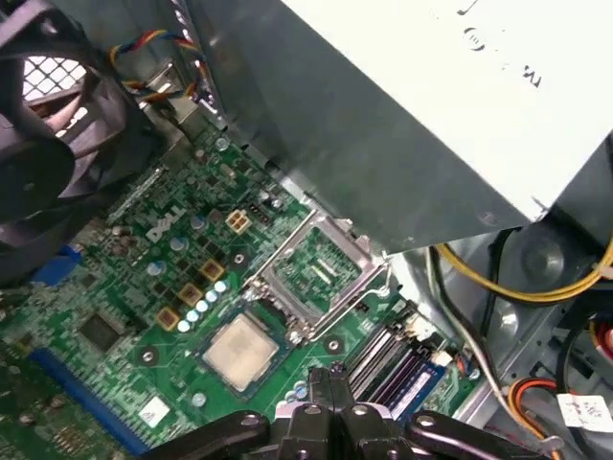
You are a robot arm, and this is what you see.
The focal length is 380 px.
How far back from the lens is the cpu located at (241, 348), in centimeters?

21.1 cm.

How far back from the lens is the white label located at (430, 116), in centimeters?

9.1 cm.

How far back from the lens is the black fan located at (56, 125), in centimeters?

13.3 cm.

How far back from the lens is the spot at (424, 400), in centimeters?

21.8 cm.

How far back from the lens is the spot at (362, 119), in centimeters?

11.1 cm.

